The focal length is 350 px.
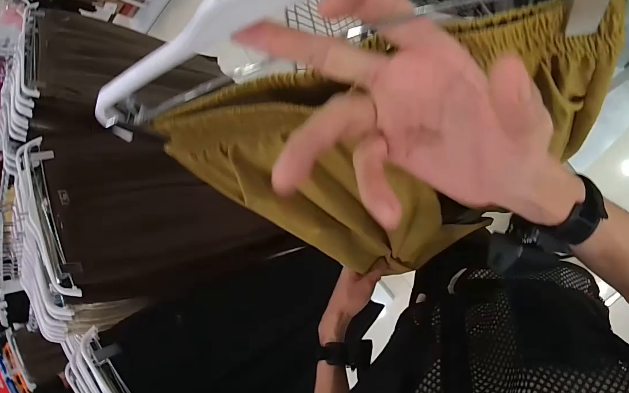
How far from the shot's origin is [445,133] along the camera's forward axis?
17.4 cm

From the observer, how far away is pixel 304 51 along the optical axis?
0.494 feet

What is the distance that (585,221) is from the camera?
0.196 m

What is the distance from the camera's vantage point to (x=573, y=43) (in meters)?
0.141

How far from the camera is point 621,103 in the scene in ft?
3.069

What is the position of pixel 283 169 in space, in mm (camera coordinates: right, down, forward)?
(-11, -9, 127)

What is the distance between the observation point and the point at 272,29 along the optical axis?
145 millimetres

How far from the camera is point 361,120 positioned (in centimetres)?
16.0

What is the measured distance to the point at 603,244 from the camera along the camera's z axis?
212mm

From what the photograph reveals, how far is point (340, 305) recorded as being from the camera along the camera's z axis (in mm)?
519
